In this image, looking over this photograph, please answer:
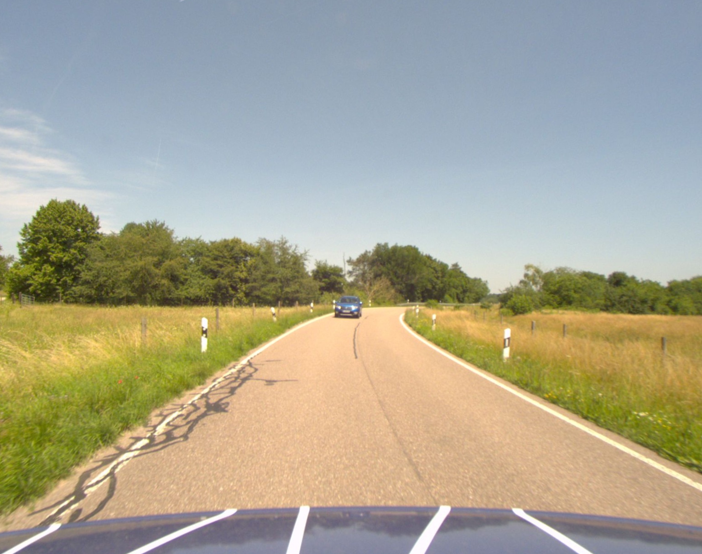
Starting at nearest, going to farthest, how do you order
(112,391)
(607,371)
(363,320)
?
1. (112,391)
2. (607,371)
3. (363,320)

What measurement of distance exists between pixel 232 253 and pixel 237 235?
113 inches

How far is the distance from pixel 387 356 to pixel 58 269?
47.1m

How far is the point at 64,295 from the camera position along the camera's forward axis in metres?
44.8

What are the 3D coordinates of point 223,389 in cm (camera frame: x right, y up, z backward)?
(-236, -204, -721)

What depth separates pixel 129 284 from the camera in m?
46.7

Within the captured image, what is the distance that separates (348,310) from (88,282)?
3336cm

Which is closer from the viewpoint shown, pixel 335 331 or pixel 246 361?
pixel 246 361

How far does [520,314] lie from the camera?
52.8 metres

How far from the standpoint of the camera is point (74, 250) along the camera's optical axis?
43158 millimetres

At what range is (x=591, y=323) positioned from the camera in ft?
116

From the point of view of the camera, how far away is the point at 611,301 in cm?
8226

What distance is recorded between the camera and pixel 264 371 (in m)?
8.93

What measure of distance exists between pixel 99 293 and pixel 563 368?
48761 mm

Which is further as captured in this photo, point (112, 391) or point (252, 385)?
point (252, 385)

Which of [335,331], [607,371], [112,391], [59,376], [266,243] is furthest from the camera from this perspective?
[266,243]

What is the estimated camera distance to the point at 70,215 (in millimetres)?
44204

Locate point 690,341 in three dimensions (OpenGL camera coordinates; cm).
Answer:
(1853, -364, -2522)

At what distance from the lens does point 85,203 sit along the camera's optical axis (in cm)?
4784

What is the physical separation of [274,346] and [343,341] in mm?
2677

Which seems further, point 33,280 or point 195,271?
point 195,271

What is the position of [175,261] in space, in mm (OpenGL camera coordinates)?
(-21392, 1887, -47928)

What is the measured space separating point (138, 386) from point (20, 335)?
51.4ft
